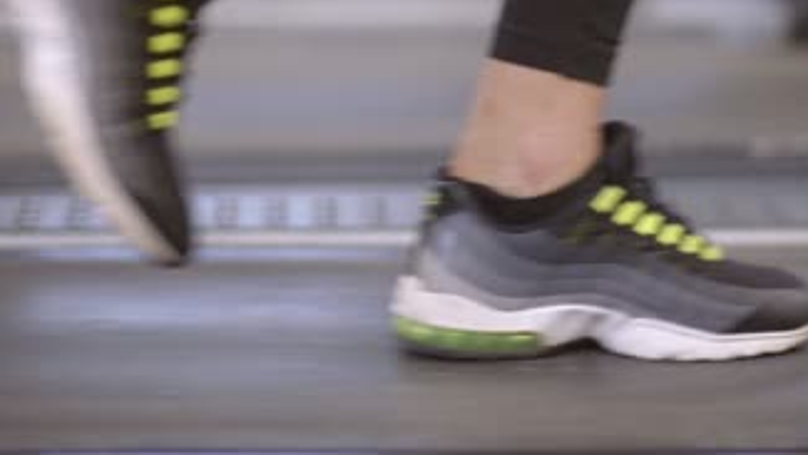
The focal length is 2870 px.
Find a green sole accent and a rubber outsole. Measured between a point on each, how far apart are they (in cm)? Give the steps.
Green sole accent: at (466, 341), depth ≈ 186.1 cm
Rubber outsole: at (563, 331), depth ≈ 187.9 cm
Difference in the image plane ≈ 6.3 cm
Depth difference = 187.9 - 186.1 = 1.8 cm
Total distance = √(difference in the image plane² + depth difference²) = √(6.3² + 1.8²) = 6.6 cm
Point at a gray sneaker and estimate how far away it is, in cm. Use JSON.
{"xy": [592, 279], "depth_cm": 187.3}
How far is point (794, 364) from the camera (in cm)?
186.6
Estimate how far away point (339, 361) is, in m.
1.86
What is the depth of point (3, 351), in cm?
187.1
